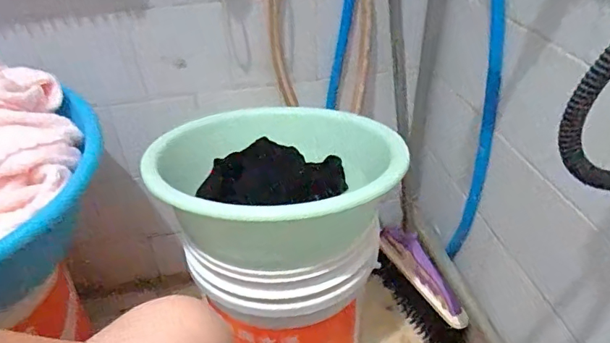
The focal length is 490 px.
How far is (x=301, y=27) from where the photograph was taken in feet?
2.691

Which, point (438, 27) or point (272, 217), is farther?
point (438, 27)

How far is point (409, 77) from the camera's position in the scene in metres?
0.855

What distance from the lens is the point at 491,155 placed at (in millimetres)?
755

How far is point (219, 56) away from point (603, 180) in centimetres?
62.9

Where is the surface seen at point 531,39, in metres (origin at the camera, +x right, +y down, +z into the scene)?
(0.281, -0.161, 0.638)

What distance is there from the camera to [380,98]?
0.877m

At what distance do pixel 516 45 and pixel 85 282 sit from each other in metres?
0.716

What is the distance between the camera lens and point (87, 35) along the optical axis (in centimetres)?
78.1

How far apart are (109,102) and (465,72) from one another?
59.5 cm

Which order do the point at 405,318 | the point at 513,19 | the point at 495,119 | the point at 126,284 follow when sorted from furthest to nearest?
the point at 405,318
the point at 126,284
the point at 495,119
the point at 513,19

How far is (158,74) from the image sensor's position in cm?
83.6

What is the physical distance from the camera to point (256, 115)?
84.8cm

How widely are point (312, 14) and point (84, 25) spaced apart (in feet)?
1.165

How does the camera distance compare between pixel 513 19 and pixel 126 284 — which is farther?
pixel 126 284

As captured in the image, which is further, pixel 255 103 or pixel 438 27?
pixel 255 103

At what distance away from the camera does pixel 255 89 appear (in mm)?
873

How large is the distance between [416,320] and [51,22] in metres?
0.852

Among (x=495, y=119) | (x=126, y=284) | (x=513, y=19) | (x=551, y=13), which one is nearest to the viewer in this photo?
(x=551, y=13)

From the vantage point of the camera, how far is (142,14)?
2.526 ft

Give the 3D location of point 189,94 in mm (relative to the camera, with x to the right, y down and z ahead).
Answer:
(-202, -131, 862)

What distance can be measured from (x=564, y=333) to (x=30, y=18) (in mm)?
869

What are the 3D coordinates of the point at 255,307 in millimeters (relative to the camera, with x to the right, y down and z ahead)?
(-70, 191, 667)
